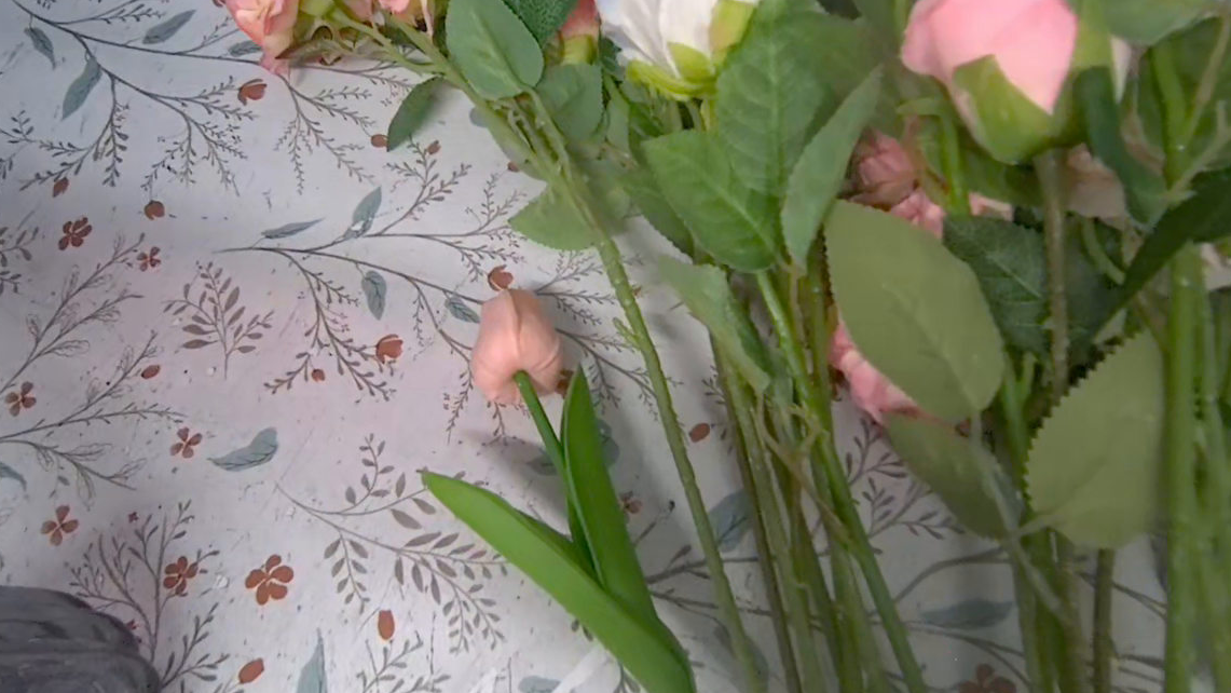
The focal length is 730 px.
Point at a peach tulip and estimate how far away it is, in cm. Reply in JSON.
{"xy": [518, 343], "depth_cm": 25.0}
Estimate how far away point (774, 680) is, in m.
0.233
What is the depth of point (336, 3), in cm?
32.9
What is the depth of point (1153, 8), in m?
0.187
